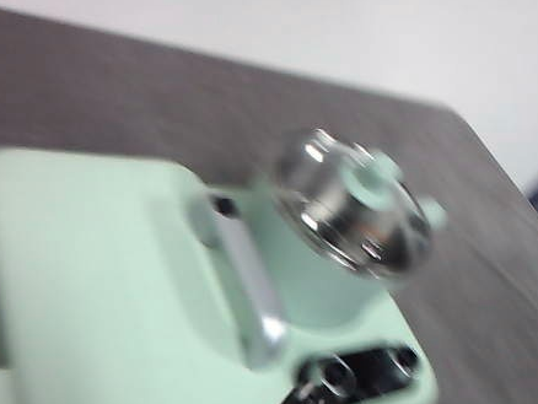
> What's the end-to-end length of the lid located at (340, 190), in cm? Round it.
About 15 cm
